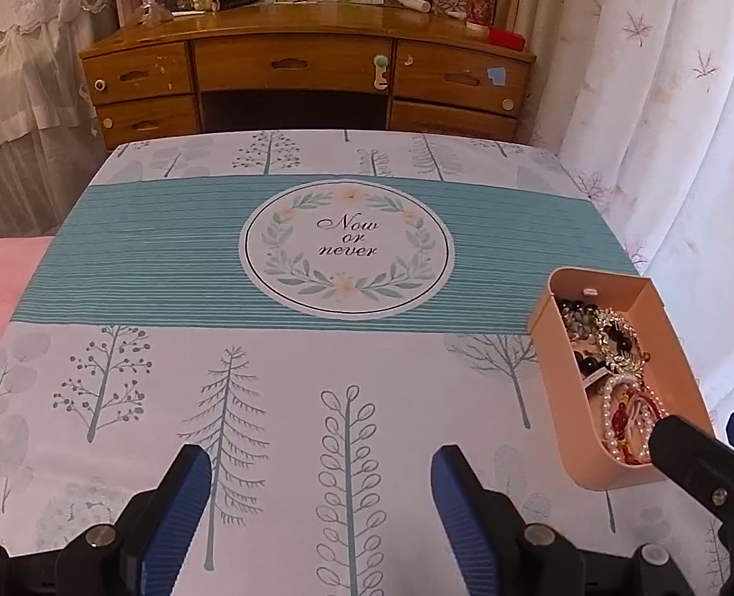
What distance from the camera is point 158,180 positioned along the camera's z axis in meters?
0.504

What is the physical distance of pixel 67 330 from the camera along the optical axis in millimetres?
330

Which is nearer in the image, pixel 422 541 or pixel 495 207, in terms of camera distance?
pixel 422 541

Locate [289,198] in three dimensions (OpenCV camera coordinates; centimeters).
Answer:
(-8.9, -11.8, 48.7)

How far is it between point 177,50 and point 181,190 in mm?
801

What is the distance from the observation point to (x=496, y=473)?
0.279 metres

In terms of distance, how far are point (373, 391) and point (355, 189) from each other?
0.283 meters

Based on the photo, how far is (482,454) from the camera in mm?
289

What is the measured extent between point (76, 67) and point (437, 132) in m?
1.183

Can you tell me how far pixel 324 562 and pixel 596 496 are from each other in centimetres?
21.5

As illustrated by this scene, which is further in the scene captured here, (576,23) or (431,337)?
(576,23)

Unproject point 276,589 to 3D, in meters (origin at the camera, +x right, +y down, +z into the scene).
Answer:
(-0.052, 0.178, 0.211)

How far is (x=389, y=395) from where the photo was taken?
31.8 cm

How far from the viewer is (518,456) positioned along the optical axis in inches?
11.41

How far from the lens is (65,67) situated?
96.3 cm

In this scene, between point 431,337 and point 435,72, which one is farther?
point 435,72

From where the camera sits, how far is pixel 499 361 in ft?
1.160
